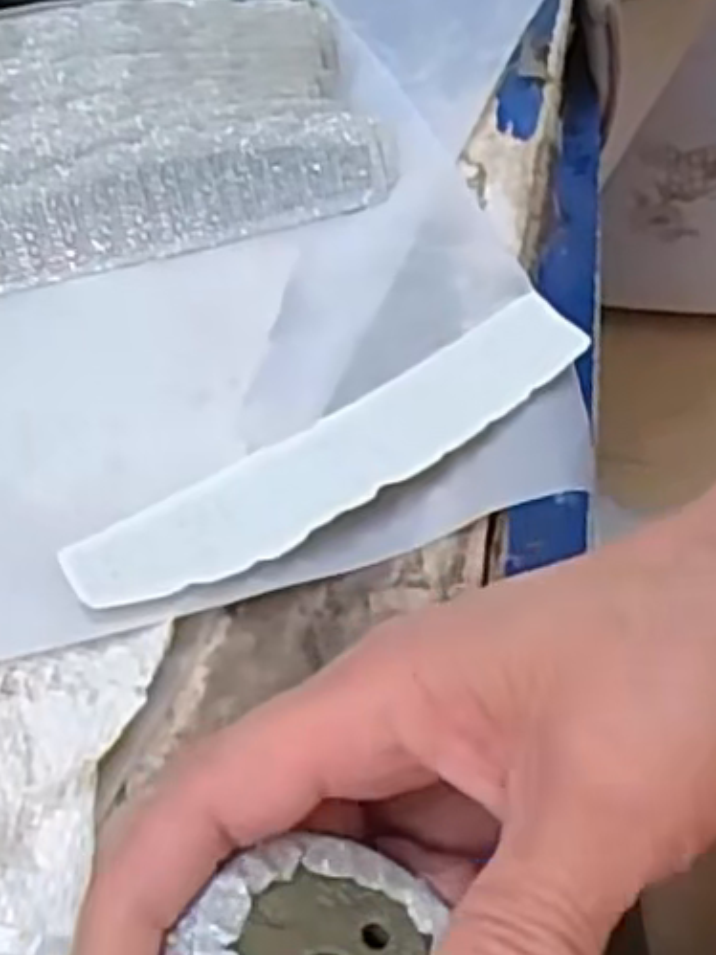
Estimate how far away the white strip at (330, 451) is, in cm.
32.9
